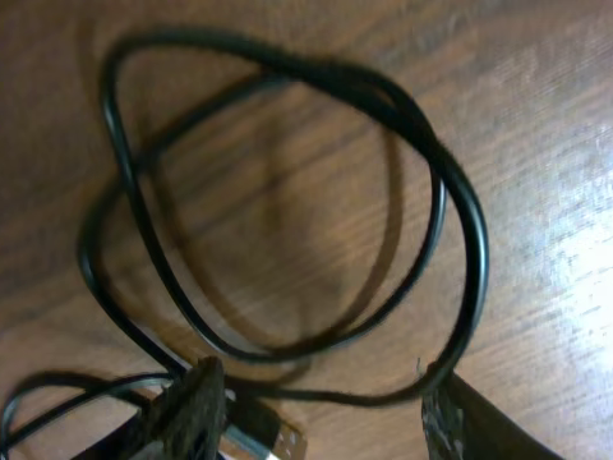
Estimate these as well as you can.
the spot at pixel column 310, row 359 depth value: 13.0 centimetres
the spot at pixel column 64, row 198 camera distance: 11.9 centimetres
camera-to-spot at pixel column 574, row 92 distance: 10.0 centimetres
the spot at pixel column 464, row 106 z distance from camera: 10.3 centimetres
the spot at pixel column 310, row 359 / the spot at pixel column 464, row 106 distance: 8.6 centimetres
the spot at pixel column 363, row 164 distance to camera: 10.9 centimetres
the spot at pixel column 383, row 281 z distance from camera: 12.0 centimetres
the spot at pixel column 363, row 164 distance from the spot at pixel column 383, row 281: 3.5 centimetres
